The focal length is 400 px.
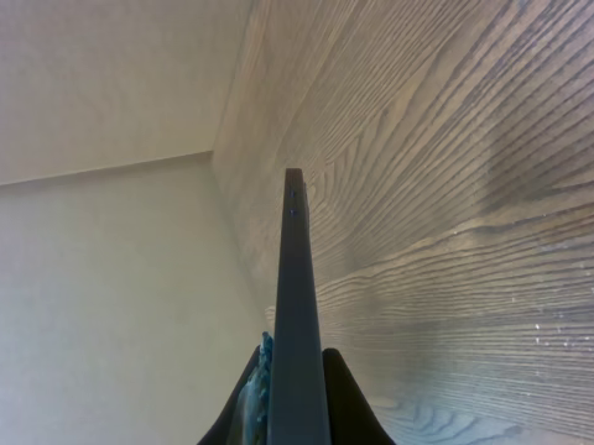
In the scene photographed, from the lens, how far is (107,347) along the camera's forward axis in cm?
80.8

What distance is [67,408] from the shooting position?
2.509 feet

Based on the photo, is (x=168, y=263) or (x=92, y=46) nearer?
(x=92, y=46)

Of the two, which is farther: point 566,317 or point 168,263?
point 168,263

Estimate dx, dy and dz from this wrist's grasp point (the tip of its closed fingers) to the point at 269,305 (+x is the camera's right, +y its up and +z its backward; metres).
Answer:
(-0.062, -0.145, -0.771)

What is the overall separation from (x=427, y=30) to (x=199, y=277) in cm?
73.5

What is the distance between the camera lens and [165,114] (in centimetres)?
72.0

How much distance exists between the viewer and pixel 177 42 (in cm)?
55.9

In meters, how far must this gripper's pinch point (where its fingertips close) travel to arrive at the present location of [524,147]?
0.219

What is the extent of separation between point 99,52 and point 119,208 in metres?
0.415

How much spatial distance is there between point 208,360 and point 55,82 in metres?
0.595

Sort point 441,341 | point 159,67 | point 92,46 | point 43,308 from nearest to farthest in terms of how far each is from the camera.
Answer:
point 441,341, point 92,46, point 159,67, point 43,308

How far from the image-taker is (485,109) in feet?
0.855

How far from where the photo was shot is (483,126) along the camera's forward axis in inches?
10.48

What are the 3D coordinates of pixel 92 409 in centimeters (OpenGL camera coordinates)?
(-39.1, -35.9, -77.7)

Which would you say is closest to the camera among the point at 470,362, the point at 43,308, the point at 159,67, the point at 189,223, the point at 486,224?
the point at 486,224

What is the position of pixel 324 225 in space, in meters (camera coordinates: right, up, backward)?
(0.037, -0.004, -0.522)

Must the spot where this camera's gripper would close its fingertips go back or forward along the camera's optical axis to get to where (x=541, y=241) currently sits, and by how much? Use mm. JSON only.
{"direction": "forward", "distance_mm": 156}

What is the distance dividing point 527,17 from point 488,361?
0.253m

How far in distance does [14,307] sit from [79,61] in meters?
0.508

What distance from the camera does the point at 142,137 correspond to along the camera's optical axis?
77.3 centimetres

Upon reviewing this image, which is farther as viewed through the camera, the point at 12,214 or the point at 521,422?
the point at 12,214

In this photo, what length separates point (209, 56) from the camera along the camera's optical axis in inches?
23.90

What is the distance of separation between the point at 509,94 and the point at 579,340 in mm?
161

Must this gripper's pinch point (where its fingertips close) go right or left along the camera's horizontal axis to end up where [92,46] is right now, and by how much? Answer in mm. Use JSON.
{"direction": "left", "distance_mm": 263}

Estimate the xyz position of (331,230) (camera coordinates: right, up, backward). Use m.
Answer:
(0.044, -0.010, -0.507)

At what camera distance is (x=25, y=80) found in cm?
53.4
